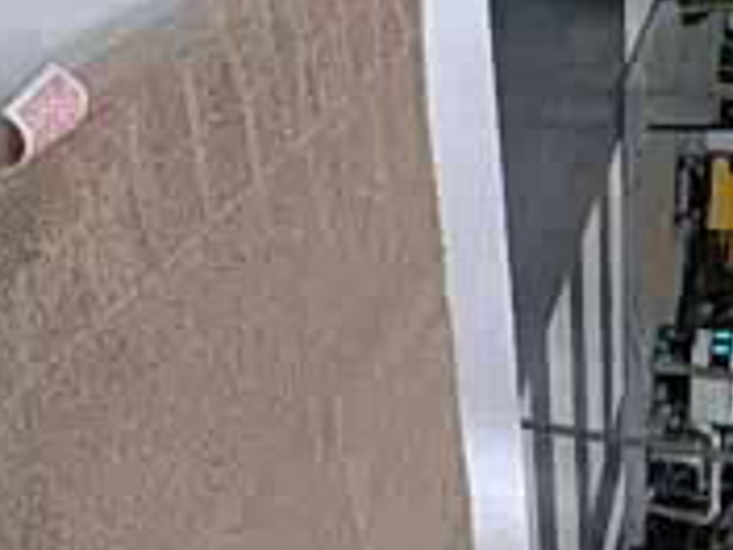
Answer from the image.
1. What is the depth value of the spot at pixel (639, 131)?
6870mm
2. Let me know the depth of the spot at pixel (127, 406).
277mm
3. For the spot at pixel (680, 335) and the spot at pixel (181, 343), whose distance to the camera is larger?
the spot at pixel (680, 335)
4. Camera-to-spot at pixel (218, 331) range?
322mm
